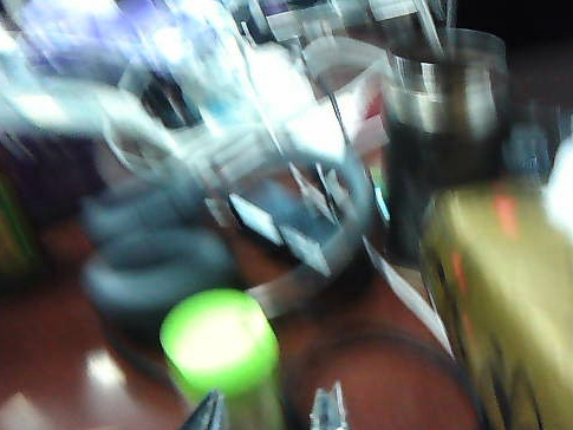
Find the distance between point (x=215, y=138) and the camera. In inches, please. No need to be exact. Answer in a sentence.
Answer:
It's roughly 23 inches from the lens.
Could you figure out which of point (x=502, y=382) and point (x=62, y=379) is farther away? Answer in a sentence.
Answer:
Point (x=62, y=379) sits farther back.
Find the depth of point (x=201, y=201). In inches, please. No need to be exact. Tell me briefly.
Answer:
Looks like 17 inches.
I'd like to know which is nearer the camera: point (x=333, y=194) or point (x=495, y=331). Answer in a sentence.
Answer:
Pretty sure it's point (x=495, y=331).
How far is point (x=541, y=108) from me, looking through this camera, in inches? No need to be exact. Tell me briefly.
Answer:
Looks like 17 inches.
